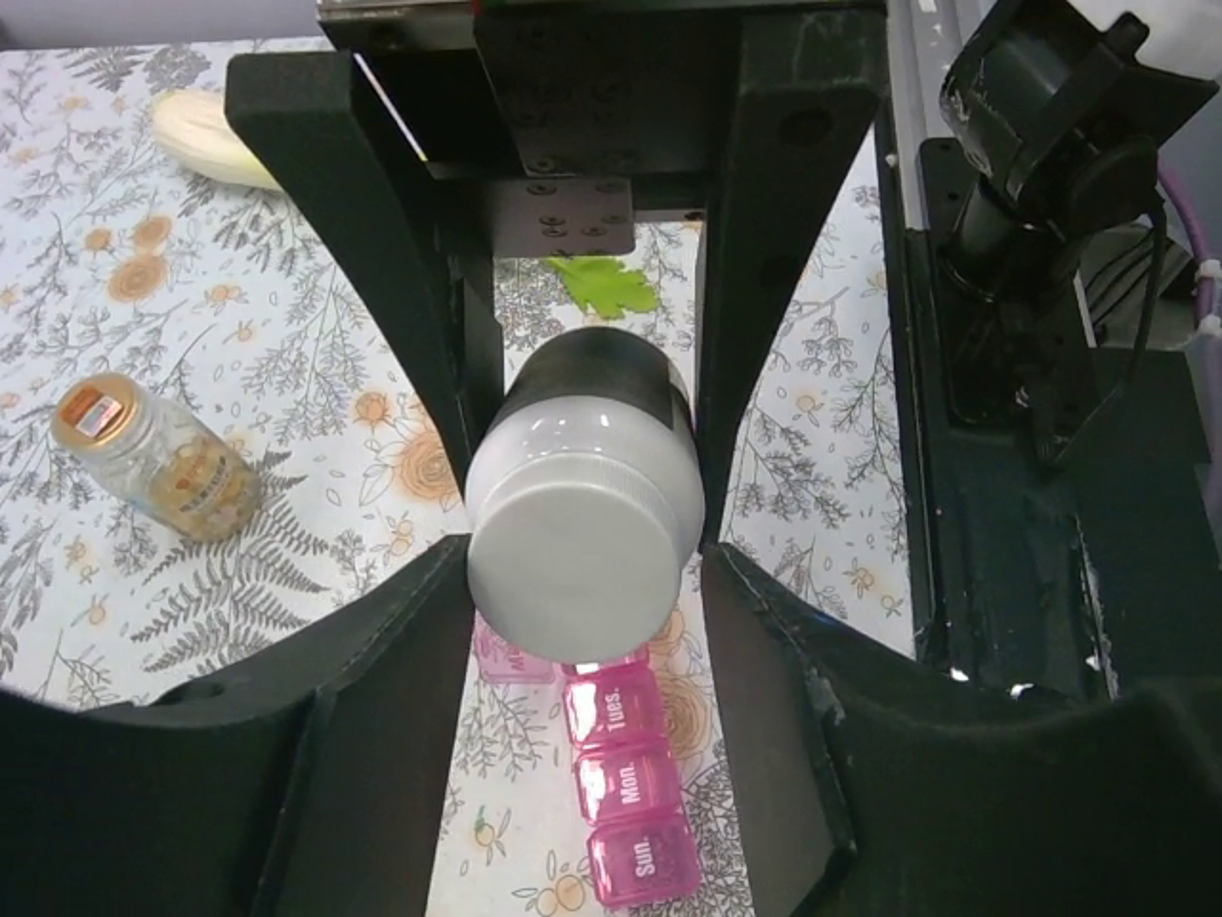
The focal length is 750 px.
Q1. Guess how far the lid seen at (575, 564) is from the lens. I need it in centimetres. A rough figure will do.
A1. approximately 13 centimetres

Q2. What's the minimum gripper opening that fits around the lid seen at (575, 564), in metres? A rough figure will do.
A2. approximately 0.04 metres

